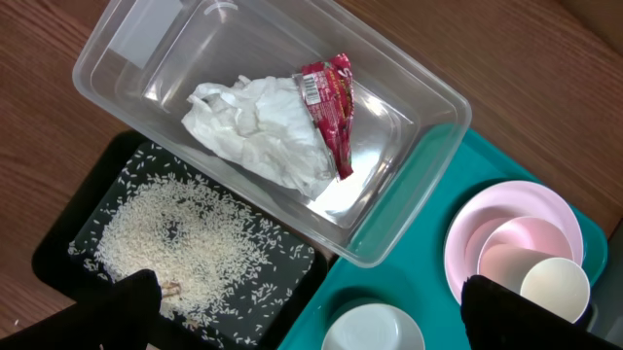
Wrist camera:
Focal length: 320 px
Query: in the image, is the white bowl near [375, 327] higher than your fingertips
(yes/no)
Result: No
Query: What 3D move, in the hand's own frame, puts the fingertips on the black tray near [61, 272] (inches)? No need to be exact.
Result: Left 11 in, down 7 in, forward 8 in
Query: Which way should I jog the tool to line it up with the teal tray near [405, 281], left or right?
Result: Right
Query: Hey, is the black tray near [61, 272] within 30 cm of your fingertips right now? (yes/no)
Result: No
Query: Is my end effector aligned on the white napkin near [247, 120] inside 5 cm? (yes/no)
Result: No
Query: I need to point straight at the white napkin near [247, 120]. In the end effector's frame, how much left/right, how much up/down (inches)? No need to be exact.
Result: Left 3 in, down 1 in
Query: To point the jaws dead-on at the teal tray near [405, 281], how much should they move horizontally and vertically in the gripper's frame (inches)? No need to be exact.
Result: Right 5 in, down 9 in
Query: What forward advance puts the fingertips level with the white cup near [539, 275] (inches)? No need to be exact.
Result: 7 in
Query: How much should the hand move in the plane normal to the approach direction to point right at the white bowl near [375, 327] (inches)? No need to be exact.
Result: Right 3 in, down 11 in
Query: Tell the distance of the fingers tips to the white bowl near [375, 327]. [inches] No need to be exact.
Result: 14 in
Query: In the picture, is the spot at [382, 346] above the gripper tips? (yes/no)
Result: No
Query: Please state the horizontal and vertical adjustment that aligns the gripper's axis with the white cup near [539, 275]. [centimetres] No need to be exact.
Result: Right 23 cm, down 16 cm
